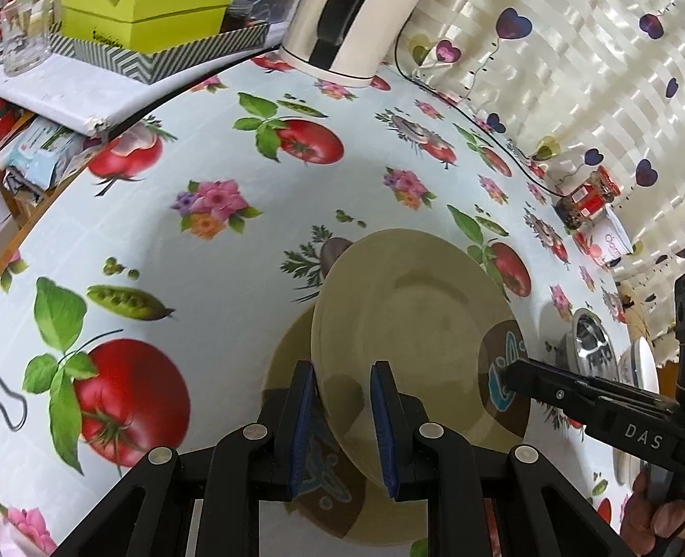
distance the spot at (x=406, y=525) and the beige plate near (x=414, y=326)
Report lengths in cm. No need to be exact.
approximately 11 cm

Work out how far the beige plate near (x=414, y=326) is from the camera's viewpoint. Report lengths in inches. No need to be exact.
approximately 6 in

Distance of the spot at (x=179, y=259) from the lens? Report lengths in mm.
approximately 171 mm

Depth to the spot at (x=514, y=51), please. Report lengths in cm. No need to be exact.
approximately 37 cm

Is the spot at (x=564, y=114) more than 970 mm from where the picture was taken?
nope

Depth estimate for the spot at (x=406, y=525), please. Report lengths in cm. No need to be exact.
approximately 12 cm

